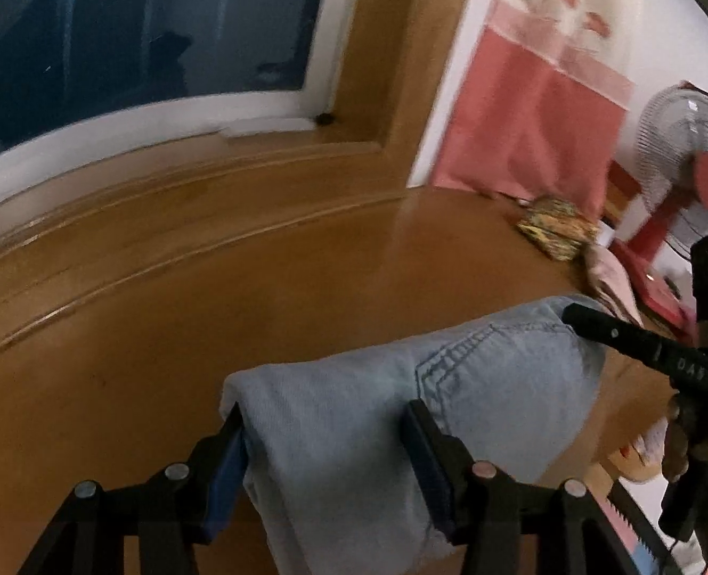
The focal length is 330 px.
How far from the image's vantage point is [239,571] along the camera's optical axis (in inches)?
4.90

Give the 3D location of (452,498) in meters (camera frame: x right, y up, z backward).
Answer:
(0.025, -0.049, -0.063)

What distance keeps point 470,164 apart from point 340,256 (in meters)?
0.394

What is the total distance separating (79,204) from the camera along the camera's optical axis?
17.9 centimetres

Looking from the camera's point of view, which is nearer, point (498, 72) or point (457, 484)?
point (457, 484)

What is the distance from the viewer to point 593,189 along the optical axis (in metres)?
0.608

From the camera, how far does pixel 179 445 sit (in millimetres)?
169

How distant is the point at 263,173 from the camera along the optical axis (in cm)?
29.8

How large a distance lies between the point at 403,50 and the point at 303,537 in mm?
409

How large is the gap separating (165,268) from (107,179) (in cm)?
10.4

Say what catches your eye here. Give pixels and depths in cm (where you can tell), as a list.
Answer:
- red fan (694, 169)
- patterned folded cloth (558, 230): 53.1 cm

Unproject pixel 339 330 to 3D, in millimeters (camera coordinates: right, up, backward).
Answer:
(-12, -36, -277)

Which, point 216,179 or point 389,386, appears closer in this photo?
point 389,386

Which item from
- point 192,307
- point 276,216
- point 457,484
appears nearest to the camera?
point 457,484

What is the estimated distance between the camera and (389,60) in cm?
30.5

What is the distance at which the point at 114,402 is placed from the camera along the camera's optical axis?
172mm

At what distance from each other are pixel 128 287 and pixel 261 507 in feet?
0.787

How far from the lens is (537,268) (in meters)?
0.473
